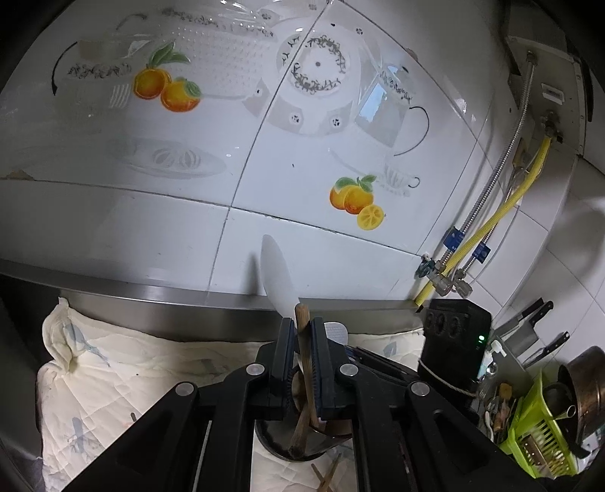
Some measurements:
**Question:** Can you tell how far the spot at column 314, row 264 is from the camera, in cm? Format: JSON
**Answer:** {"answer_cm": 30.9}

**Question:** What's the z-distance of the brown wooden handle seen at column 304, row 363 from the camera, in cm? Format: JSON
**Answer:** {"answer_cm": 11.7}

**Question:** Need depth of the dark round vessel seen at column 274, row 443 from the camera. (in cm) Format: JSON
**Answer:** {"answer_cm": 21.6}

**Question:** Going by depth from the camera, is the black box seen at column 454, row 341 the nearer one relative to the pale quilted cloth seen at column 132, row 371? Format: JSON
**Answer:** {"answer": true}

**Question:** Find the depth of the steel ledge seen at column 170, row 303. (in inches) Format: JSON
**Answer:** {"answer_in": 8.8}

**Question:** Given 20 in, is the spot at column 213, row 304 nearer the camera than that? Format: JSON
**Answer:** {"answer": true}

